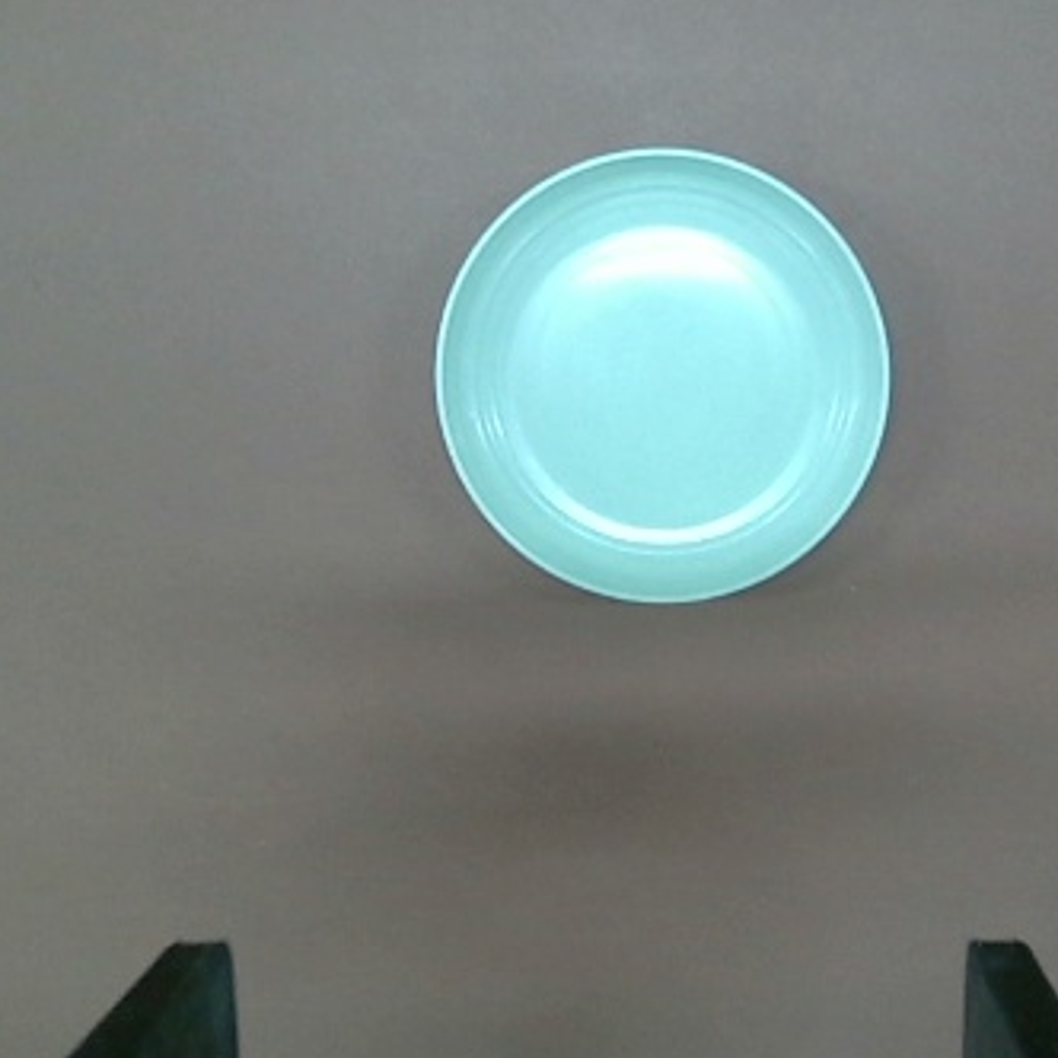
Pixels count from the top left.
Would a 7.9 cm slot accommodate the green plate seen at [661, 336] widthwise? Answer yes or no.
no
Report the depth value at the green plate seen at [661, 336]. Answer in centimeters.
55.5 cm
